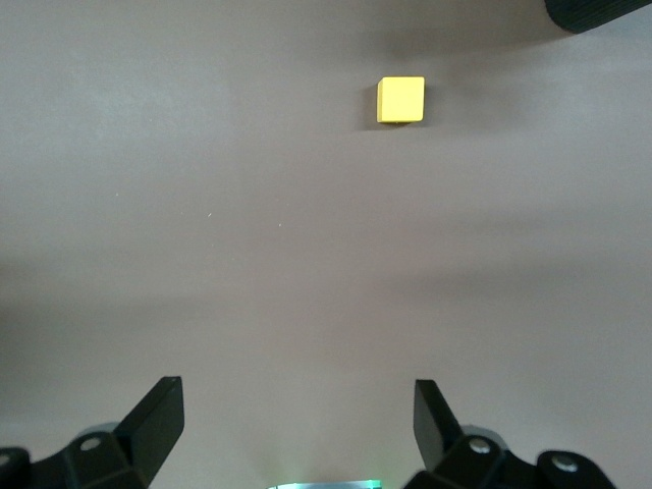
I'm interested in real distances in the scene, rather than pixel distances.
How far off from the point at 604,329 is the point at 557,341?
7.1 cm

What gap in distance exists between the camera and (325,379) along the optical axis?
2.008 feet

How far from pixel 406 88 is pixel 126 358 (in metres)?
0.56

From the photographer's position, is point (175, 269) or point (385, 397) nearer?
point (175, 269)

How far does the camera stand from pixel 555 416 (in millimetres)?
625

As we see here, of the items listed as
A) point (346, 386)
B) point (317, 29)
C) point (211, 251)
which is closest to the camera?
point (317, 29)

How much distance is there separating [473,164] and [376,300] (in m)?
0.23

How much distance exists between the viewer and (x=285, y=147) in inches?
20.90

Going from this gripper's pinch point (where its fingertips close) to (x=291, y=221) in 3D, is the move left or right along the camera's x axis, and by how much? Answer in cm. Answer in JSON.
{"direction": "left", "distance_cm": 4.1}

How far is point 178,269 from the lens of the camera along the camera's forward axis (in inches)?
22.52

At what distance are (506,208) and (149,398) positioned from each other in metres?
0.53

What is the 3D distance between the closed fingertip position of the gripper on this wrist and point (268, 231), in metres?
0.41

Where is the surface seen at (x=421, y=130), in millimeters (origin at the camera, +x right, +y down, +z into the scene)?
(124, -154, 525)

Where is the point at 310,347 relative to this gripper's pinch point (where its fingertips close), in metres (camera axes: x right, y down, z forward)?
(-0.017, 0.095, 0.436)

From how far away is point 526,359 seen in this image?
0.60 m

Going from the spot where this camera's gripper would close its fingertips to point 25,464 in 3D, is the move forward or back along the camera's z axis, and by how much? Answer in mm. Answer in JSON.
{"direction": "back", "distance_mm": 48}

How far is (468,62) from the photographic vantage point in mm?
504

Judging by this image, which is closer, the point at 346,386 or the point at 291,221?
the point at 291,221

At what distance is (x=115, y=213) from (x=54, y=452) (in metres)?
0.43

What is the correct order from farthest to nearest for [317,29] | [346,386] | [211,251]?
[346,386]
[211,251]
[317,29]

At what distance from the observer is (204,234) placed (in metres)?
0.56

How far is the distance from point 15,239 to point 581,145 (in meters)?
0.80

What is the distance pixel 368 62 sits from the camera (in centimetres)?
50.5

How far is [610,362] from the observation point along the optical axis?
0.60 m

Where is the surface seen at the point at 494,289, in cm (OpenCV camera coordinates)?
(24.3, 6.4, 57.6)

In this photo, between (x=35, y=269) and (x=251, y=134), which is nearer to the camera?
(x=251, y=134)

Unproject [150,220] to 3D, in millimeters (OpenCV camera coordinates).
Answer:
(-252, -36, 556)
